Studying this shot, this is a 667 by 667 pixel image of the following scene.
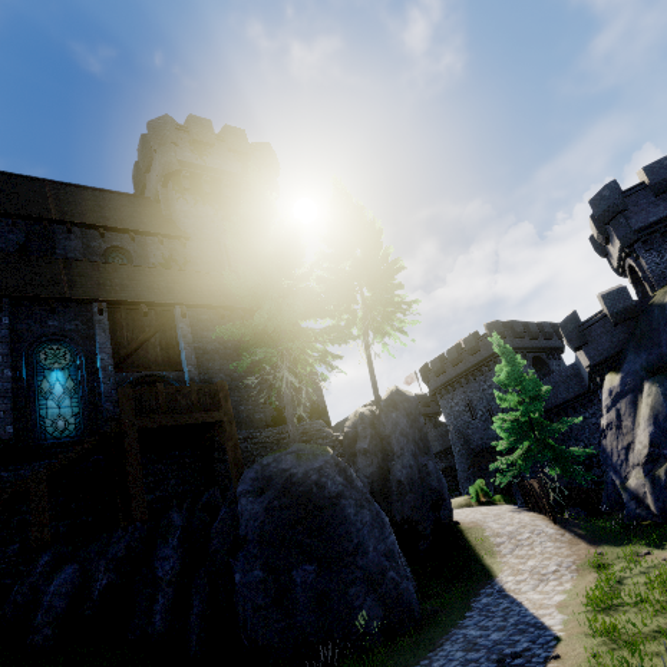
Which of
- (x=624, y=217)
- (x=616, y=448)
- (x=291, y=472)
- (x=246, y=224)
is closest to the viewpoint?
(x=291, y=472)

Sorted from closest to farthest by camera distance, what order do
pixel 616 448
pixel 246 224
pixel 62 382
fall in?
pixel 62 382 → pixel 246 224 → pixel 616 448

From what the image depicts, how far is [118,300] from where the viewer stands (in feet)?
61.1

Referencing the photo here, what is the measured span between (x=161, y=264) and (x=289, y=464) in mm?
14656

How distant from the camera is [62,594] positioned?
12.0 m

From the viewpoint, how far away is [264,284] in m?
18.1

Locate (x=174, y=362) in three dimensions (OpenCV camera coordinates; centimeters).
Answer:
(-642, 124, 1908)

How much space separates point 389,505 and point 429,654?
8652 millimetres

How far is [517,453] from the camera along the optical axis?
26.0 m

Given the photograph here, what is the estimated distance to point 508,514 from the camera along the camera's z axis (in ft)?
72.2

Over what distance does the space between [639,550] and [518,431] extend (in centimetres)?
1150

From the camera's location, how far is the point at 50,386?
16.5m

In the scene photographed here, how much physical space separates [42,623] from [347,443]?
11751 mm

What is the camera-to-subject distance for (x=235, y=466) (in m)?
14.7

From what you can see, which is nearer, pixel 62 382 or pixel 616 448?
pixel 62 382

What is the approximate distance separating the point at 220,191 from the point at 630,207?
945 inches

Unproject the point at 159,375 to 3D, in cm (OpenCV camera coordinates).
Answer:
(-671, 169, 1828)

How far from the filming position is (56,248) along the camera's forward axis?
22121mm

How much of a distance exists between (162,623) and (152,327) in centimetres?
1091

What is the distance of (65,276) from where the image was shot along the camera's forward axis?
19.3 metres

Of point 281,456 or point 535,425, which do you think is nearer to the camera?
point 281,456

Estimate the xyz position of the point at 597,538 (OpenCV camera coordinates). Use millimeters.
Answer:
(10145, 7895, 16378)
